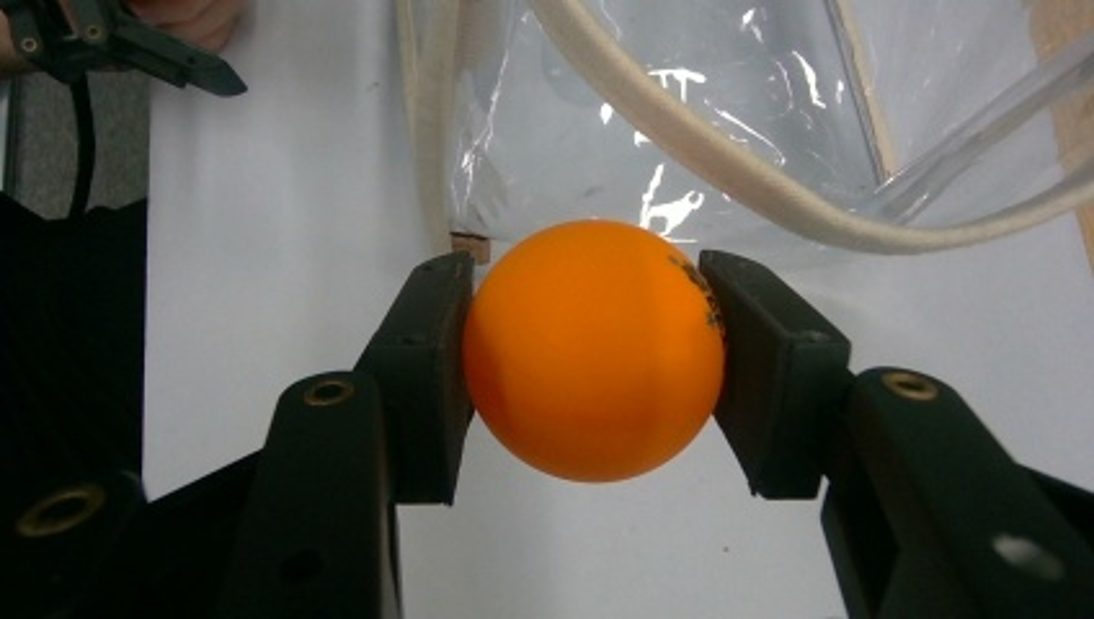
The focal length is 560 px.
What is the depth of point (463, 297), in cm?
9.5
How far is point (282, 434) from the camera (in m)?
0.065
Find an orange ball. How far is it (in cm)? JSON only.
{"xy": [594, 352], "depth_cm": 8.1}
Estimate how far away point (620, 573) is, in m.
0.271
